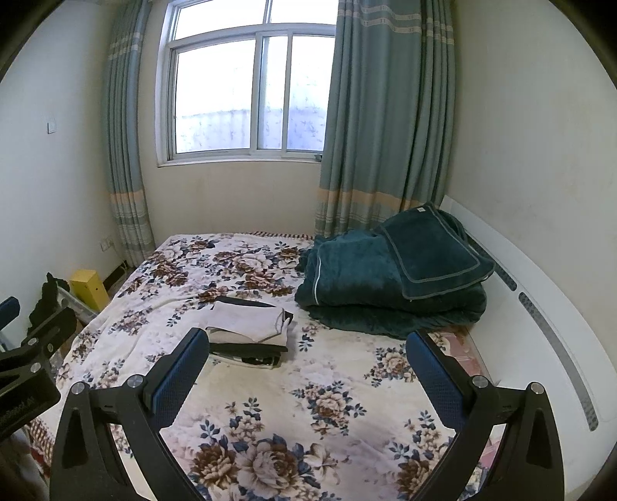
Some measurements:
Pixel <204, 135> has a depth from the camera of 164.2 cm.
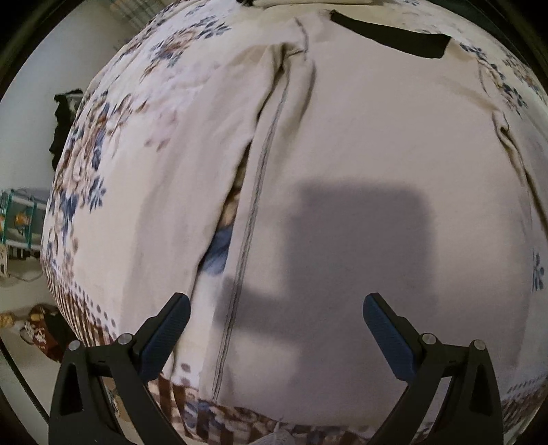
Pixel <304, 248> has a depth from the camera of 15.0 cm.
